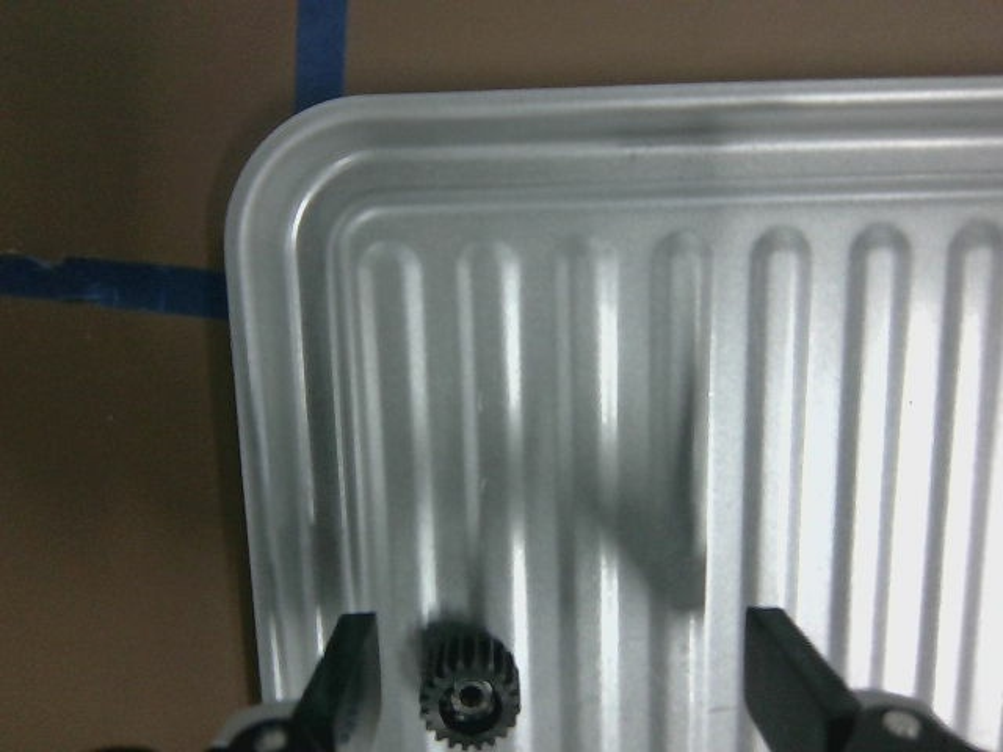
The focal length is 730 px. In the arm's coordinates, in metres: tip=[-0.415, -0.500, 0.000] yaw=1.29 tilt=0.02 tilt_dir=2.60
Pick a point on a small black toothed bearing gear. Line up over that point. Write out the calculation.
Small black toothed bearing gear: at (467, 697)
Where the gripper would land: (557, 630)
Error right in the image ≈ -0.020 m
Error up in the image ≈ -0.011 m
Image right, in the arm's axes = (cos(yaw), sin(yaw)) = (cos(1.29), sin(1.29)) = (0.277, 0.961)
Image up, in the arm's axes = (-sin(yaw), cos(yaw)) = (-0.961, 0.277)
Move = error right × image right + error up × image up = -0.020 × (0.277, 0.961) + (-0.011) × (-0.961, 0.277) = (0.005, -0.022) m
Goal = tip + move = (-0.415, -0.500) + (0.005, -0.022) = (-0.410, -0.522) m
Length of the move = √(0.005² + (-0.022)²) = 0.023 m
Lined up before the move (within 0.02 m)? 0.023 ≥ 0.02, so no
